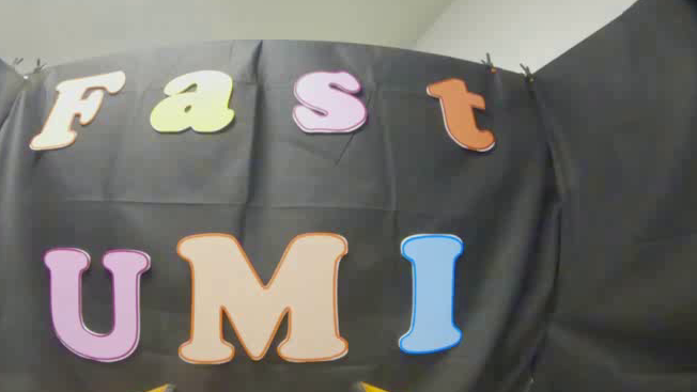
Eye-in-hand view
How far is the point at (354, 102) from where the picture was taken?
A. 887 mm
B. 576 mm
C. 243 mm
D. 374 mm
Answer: A
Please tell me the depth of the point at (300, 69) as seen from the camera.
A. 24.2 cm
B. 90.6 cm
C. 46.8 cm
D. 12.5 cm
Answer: B
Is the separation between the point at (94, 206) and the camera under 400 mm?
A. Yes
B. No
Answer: B
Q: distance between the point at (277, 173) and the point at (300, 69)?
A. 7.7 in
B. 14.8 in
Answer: B
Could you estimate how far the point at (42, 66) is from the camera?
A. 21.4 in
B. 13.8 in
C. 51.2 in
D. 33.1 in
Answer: D
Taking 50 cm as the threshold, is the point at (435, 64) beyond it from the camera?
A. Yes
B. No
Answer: A
